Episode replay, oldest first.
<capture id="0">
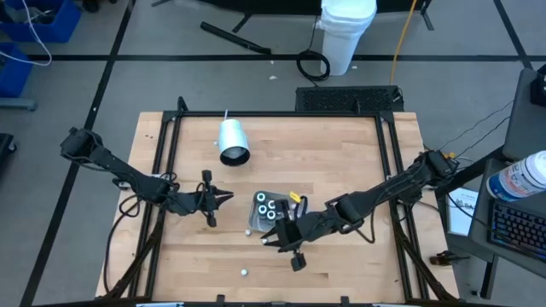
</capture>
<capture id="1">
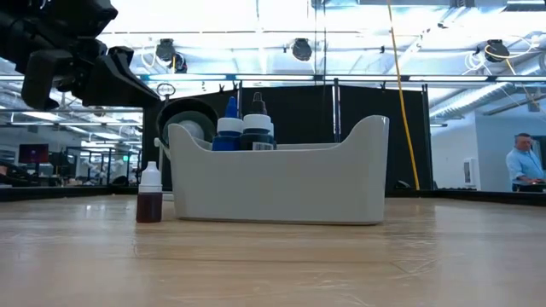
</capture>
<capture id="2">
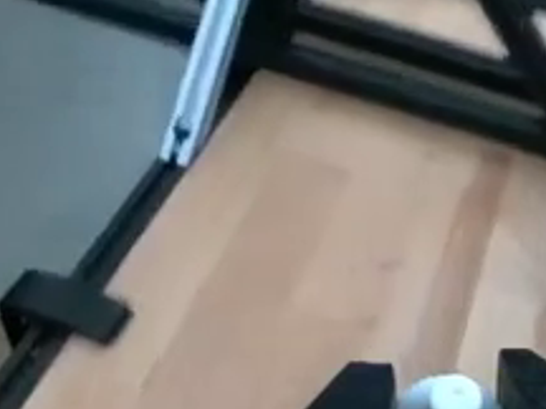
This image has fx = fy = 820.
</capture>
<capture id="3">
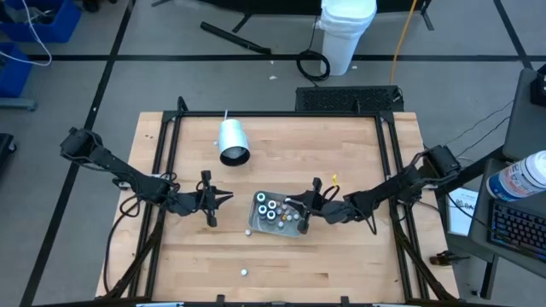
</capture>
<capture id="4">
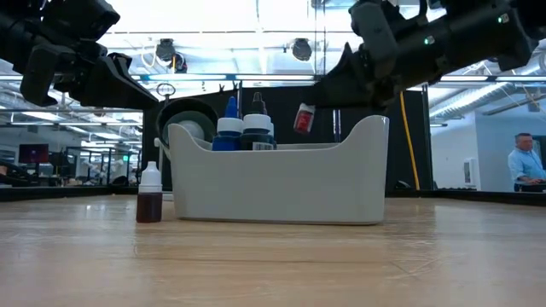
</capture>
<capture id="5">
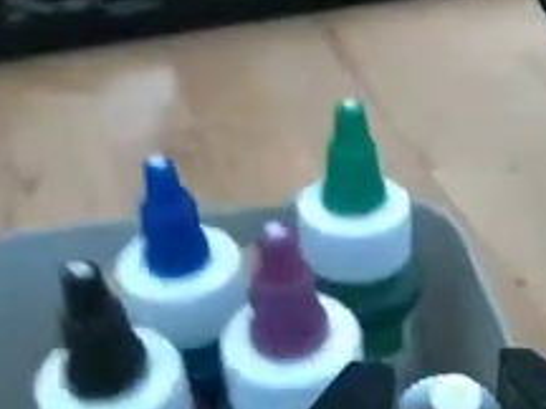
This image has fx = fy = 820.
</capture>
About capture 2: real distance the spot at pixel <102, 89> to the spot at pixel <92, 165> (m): 0.24
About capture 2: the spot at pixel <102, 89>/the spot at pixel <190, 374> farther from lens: spot at pixel <102, 89>
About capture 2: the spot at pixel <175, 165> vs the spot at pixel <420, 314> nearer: spot at pixel <420, 314>
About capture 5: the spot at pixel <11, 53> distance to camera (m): 0.53
